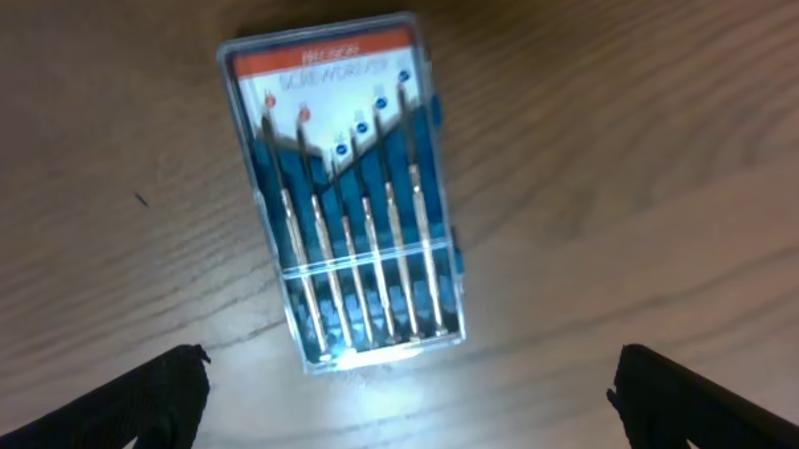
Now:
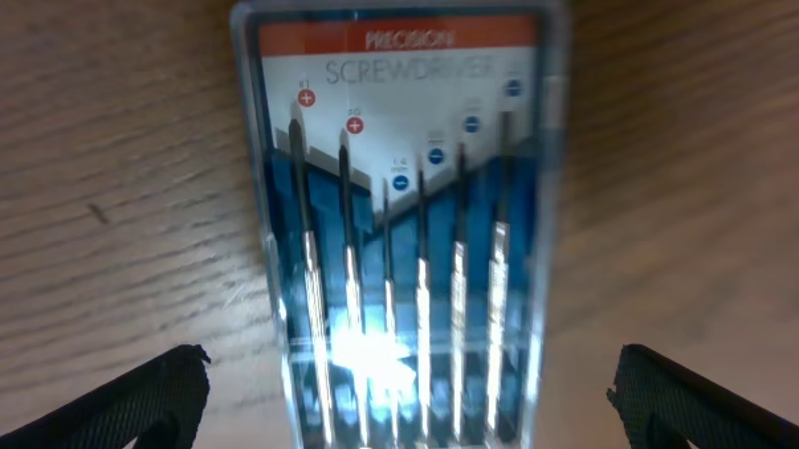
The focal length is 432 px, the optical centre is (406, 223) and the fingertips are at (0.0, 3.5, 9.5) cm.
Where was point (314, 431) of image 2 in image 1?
[311, 341]
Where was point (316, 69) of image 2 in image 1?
[273, 82]
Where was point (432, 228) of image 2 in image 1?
[366, 176]
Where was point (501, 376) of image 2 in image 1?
[437, 280]
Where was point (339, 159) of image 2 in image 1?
[298, 139]
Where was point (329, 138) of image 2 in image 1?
[289, 126]
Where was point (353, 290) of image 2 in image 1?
[321, 226]
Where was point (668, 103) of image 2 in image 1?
[509, 72]
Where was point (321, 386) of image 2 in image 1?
[310, 304]
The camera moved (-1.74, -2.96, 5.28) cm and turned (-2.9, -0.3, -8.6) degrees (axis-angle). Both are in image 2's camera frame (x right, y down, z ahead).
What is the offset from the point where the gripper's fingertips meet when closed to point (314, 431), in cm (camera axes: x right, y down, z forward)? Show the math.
In image 1: (311, 341)
Lens distortion: small
Corrected for the turn = (311, 341) rotated by (2.9, 0.3, 8.6) degrees = (300, 303)
Disparity in y = 303 - 431 = -128 px
Pixels from centre = 303 - 223 = 80 px
Depth = (focal length · move down - pixels from centre · move ahead) / disparity = (432 · (-2.96) - 80 · 5.28) / (-128) = (-1278.72 - 422.4) / (-128) = -1701.12 / (-128) = 13.3 cm
Right of the camera = (x - centre x) · depth / focal length = (314 - 406) · 13.3 / 432 = -2.8 cm
Down from the camera = (y - centre y) · depth / focal length = (431 - 223) · 13.3 / 432 = 6.4 cm
Offset = (right, down, depth) - fingertips = (-2.8, 6.4, 13.3) - (0.0, 3.5, 9.5) = (-2.8, 2.9, 3.8) cm
Would the fingertips close on that exact spot? no
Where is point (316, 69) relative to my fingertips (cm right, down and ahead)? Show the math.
In image 1: (273, 82)
Lens distortion: small
Corrected for the turn = (273, 82) rotated by (2.9, 0.3, 8.6) degrees = (298, 39)
Disparity in y = 39 - 69 = -30 px
Pixels from centre = 39 - 223 = -184 px
Depth = (focal length · move down - pixels from centre · move ahead) / disparity = (432 · (-2.96) - (-184) · 5.28) / (-30) = (-1278.72 - (-971.52)) / (-30) = -307.2 / (-30) = 10.2 cm
Right of the camera = (x - centre x) · depth / focal length = (316 - 406) · 10.2 / 432 = -2.1 cm
Down from the camera = (y - centre y) · depth / focal length = (69 - 223) · 10.2 / 432 = -3.6 cm
Offset = (right, down, depth) - fingertips = (-2.1, -3.6, 10.2) - (0.0, 3.5, 9.5) = (-2.1, -7.1, 0.7) cm
Would the fingertips close on that exact spot? no
